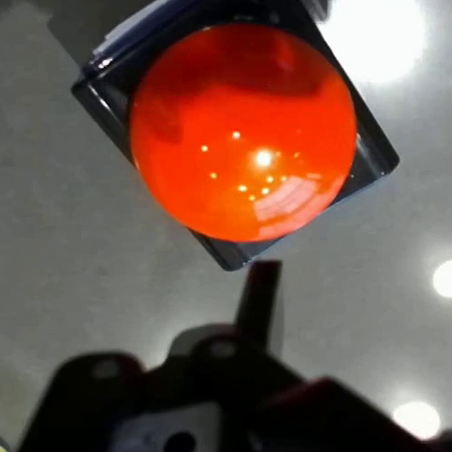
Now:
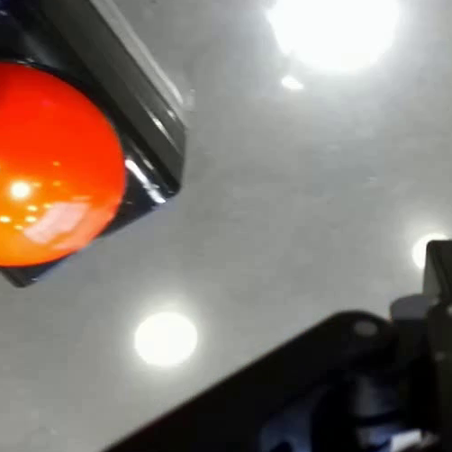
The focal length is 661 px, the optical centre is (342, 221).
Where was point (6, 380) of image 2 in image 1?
hidden
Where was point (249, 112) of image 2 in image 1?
[435, 102]
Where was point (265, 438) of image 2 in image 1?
on the gripper
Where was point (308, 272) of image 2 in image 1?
out of view
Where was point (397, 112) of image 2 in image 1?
out of view
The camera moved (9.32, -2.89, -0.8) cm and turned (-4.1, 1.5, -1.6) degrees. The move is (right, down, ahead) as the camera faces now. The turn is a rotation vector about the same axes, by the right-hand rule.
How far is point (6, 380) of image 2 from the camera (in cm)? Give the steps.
Match in image 1: hidden, so can't triangulate
Depth ≈ 42.1 cm
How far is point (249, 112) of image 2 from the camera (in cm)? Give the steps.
Match in image 1: (435, 102)
Lens distortion: small
Without the rotation = (435, 102) rotated by (4.1, -1.5, 1.6) degrees = (423, 55)
Parallax in x = 423 - 249 = 174 px
Pixels from centre = 423 - 342 = 81 px
Depth = (focal length * move right - pixels from centre * move ahead) / parallax = (661 * 9.32 - 81 * (-0.8)) / 174 = (6160.52 - (-64.8)) / 174 = 6225.32 / 174 = 35.8 cm
